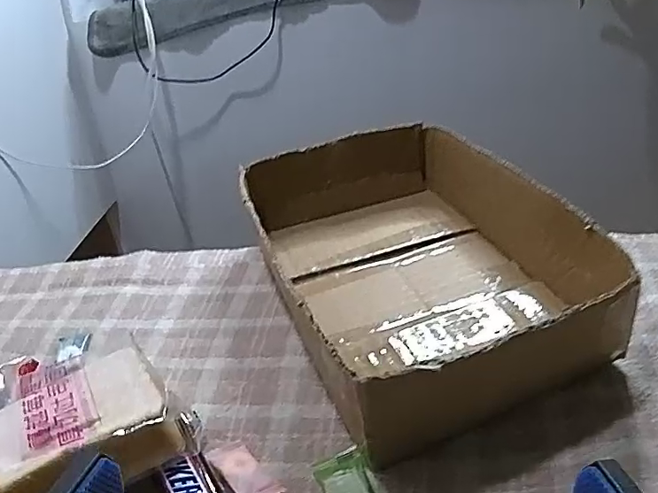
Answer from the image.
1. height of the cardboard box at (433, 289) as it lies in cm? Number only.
6.3
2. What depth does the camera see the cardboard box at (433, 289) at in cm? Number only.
36.1
